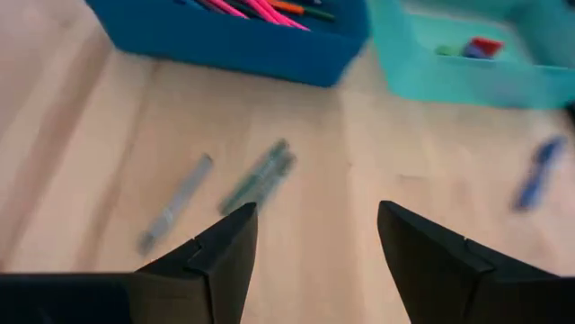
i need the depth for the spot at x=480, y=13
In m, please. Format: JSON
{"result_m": 0.443}
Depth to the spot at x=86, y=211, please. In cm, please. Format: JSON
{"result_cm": 20.6}
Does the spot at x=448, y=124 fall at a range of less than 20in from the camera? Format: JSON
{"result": true}
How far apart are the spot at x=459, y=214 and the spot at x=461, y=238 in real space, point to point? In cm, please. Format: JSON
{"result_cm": 22.1}
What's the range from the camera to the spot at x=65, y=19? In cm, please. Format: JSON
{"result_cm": 29.3}
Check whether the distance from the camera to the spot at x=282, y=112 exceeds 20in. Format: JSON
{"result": false}
